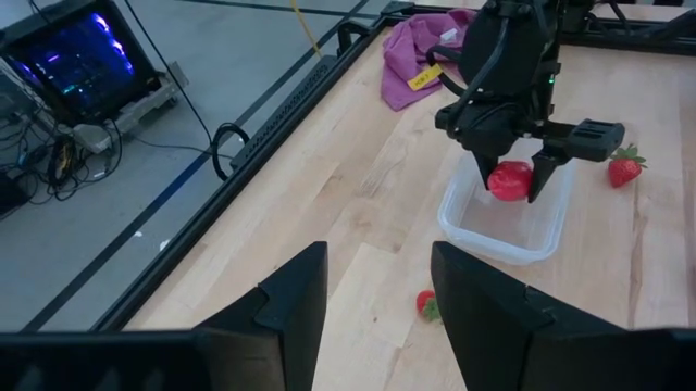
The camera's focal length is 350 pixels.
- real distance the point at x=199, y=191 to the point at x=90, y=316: 0.69 metres
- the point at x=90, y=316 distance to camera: 1.44 metres
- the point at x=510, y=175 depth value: 0.38 metres
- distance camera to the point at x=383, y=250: 0.42 metres
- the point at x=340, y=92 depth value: 0.64 metres
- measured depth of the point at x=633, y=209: 0.41 metres
